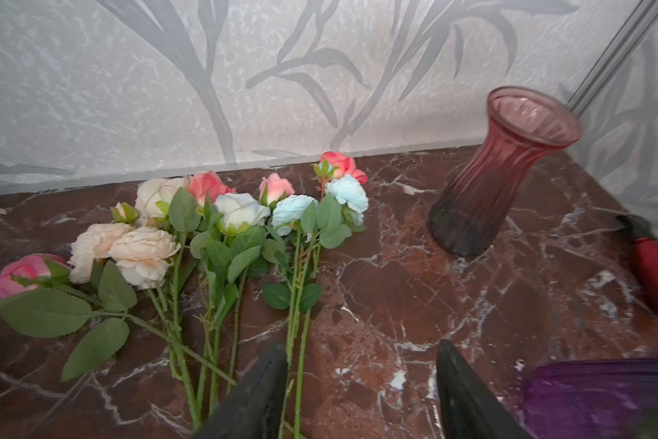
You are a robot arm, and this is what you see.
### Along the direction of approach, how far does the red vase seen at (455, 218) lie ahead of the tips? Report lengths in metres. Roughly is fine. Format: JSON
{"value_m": 0.26}

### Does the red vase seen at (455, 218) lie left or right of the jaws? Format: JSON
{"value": "right"}

